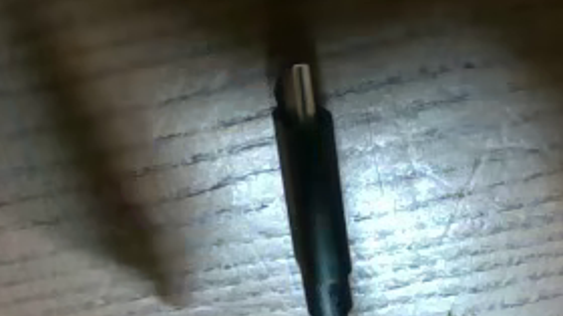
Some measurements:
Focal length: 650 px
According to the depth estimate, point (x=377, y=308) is 109 mm from the camera.
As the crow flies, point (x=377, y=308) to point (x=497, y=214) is 26 mm.
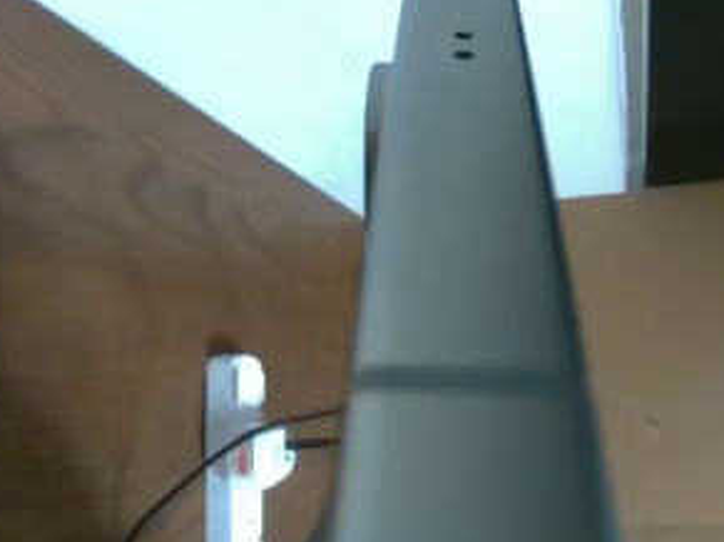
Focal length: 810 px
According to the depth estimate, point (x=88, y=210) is 560 mm from the camera.
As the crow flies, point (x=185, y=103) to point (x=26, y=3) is 188 mm.
